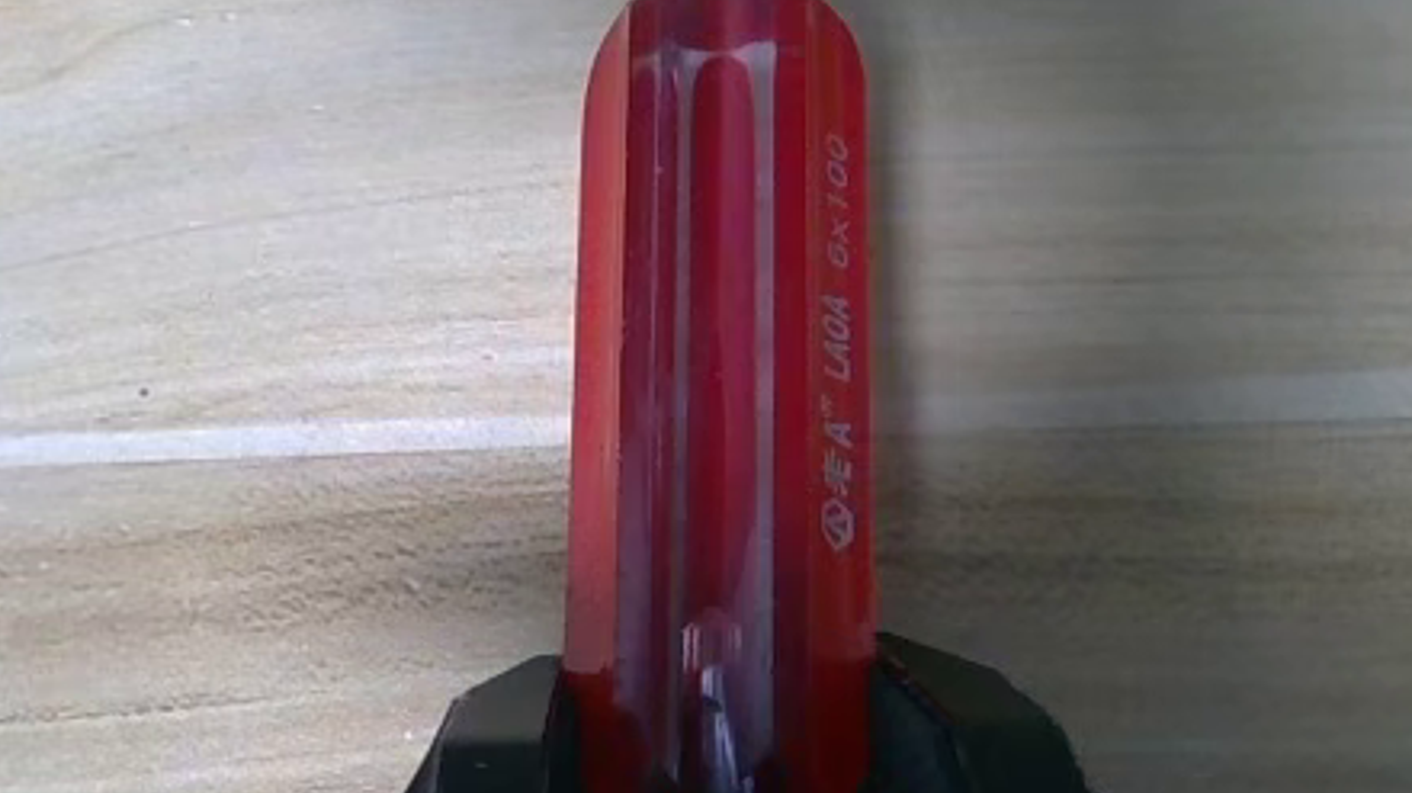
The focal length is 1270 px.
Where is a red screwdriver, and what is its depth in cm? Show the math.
Pixel: (723, 537)
Endpoints: (566, 657), (871, 655)
Span in the image = sqrt((871 - 566)^2 + (657 - 655)^2) = 305 px
Real span ≈ 2.2 cm
Distance = focal length * real span / span in the image = 1270 * 2.2 / 305 = 9.2 cm
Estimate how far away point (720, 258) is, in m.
0.09
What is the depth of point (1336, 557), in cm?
10.8
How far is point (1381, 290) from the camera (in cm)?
11.3
